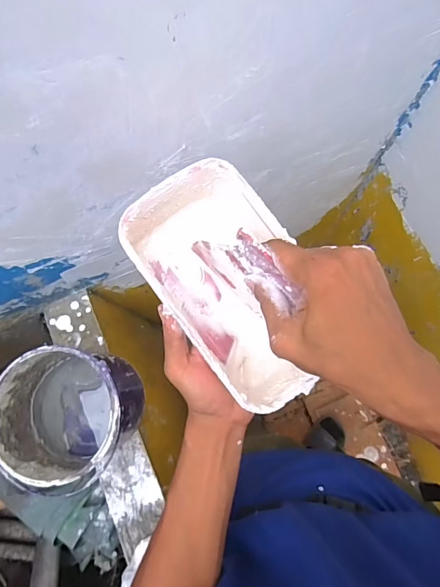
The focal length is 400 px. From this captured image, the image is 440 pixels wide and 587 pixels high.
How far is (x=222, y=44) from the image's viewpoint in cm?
33.9

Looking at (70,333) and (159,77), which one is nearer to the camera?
(159,77)

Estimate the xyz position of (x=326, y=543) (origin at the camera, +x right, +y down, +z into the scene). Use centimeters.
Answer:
(9.7, 22.6, 37.2)

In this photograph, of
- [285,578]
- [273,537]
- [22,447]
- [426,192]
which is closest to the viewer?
[285,578]

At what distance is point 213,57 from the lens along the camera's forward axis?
35.0 cm

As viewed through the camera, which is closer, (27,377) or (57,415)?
(27,377)

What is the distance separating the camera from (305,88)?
18.13 inches

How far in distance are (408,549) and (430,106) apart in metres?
0.58

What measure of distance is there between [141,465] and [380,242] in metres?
0.70

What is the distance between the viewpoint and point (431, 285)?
2.646 feet

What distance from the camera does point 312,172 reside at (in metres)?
0.72

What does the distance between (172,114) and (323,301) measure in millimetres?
281

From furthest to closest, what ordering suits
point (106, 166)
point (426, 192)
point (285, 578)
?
1. point (426, 192)
2. point (106, 166)
3. point (285, 578)

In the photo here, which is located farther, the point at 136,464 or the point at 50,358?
the point at 136,464

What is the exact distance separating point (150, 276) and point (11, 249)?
330 millimetres

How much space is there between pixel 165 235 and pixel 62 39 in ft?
0.55

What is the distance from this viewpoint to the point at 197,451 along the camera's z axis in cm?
36.4

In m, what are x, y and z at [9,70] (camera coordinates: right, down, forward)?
(-0.152, -0.160, 0.285)

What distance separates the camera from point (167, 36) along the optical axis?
313mm

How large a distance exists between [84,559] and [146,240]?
1.05 meters

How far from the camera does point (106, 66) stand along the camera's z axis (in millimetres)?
317

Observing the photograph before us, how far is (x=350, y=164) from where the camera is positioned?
764 mm

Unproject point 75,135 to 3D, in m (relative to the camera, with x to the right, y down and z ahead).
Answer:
(-0.138, -0.150, 0.378)
